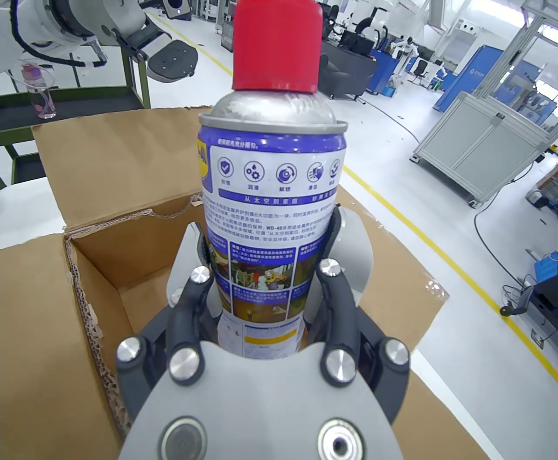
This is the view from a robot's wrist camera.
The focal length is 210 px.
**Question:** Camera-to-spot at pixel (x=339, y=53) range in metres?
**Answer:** 3.11

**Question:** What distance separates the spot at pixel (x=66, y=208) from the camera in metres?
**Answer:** 0.21

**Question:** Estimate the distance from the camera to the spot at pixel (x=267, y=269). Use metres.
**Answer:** 0.09

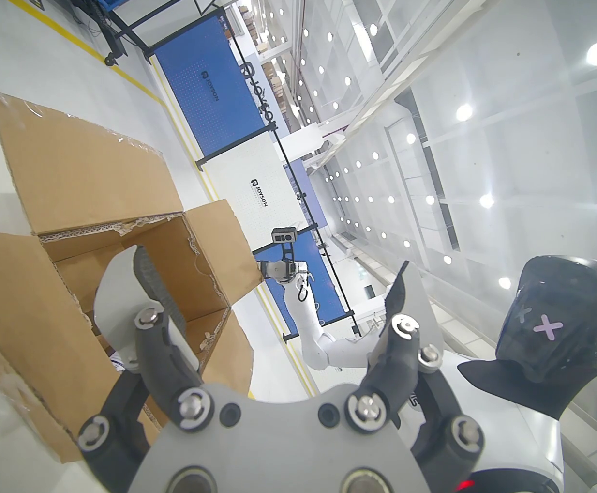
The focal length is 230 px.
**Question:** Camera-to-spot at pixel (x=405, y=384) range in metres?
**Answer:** 0.07

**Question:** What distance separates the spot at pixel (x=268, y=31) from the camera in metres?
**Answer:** 6.15

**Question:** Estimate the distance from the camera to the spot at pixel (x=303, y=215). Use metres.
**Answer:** 3.24

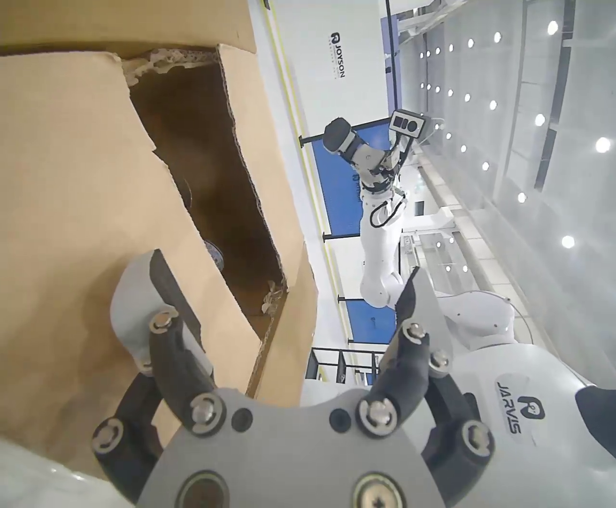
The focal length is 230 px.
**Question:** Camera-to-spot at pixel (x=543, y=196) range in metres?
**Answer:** 3.68

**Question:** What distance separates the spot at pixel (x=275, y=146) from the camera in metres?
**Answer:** 0.25

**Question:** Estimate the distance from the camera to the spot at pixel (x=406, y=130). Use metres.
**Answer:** 0.41

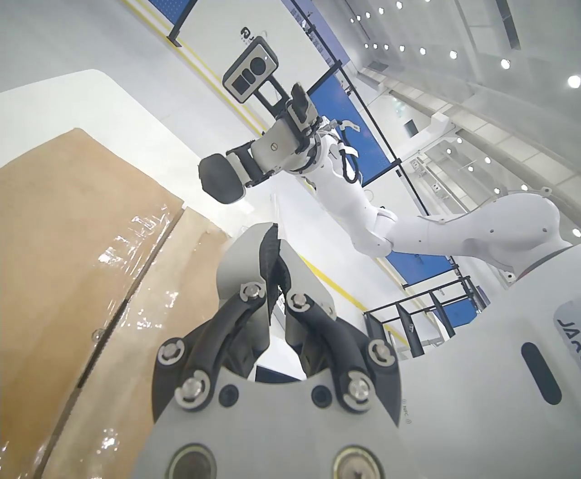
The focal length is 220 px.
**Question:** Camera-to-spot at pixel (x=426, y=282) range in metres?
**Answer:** 4.13

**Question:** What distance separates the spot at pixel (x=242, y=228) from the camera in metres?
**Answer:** 0.59

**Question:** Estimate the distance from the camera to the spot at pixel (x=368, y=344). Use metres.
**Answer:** 0.07

